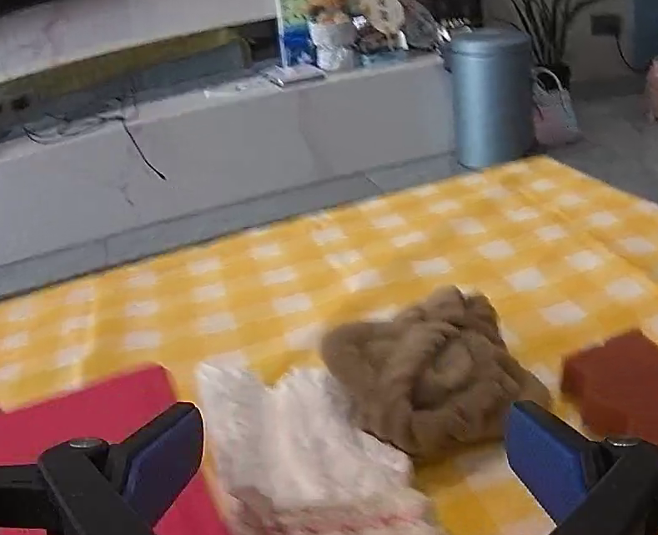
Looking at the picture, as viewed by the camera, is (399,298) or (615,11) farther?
(615,11)

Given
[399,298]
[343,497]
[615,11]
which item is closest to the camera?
[343,497]

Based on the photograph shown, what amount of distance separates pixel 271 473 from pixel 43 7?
170.3 centimetres

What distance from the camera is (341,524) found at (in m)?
0.260

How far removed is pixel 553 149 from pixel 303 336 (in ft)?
5.196

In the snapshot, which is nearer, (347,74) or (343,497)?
(343,497)

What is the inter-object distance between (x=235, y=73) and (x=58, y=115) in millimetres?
548

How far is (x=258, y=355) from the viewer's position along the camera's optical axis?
43.9 centimetres

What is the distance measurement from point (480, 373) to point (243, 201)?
57.25 inches

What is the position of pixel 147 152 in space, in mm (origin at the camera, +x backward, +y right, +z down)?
(-1588, -479, -301)

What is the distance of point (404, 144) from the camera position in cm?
182.2

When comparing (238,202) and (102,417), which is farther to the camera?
(238,202)

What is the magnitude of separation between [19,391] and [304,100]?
1364mm

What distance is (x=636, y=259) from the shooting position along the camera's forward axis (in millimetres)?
485

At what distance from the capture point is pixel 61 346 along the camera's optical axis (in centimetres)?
47.6

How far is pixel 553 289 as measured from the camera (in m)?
0.466

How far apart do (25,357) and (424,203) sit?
407mm

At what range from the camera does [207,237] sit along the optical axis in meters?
1.560

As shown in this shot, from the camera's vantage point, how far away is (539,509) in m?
0.294

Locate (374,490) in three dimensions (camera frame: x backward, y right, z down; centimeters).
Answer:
(-27.6, 2.0, 10.2)

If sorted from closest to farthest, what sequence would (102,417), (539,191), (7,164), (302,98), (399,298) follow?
(102,417)
(399,298)
(539,191)
(7,164)
(302,98)

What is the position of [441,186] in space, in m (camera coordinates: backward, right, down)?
(-0.664, 0.121, -0.087)

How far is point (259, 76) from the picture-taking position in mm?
1784
